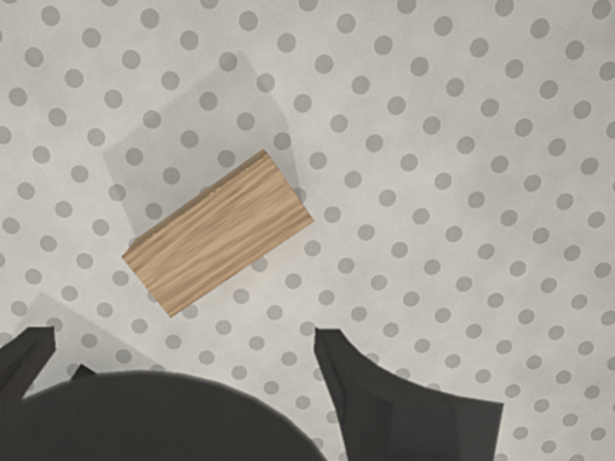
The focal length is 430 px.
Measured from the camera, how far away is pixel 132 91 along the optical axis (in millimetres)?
209

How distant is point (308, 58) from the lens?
0.221 meters

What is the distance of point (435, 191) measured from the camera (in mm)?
251

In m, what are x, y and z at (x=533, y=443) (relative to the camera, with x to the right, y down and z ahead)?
(0.139, 0.134, 0.305)

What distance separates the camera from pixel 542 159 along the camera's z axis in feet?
0.842

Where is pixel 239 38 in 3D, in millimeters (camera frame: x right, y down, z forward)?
(-35, -98, 212)

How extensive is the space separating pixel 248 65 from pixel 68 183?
0.377 ft

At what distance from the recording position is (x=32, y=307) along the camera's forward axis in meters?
0.227

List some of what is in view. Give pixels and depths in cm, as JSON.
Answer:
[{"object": "block", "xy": [217, 234], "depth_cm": 20.2}]

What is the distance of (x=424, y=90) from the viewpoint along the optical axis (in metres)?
0.236

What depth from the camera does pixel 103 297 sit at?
0.233 meters

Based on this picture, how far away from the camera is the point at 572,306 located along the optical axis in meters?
0.284

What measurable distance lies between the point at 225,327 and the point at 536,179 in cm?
19.2
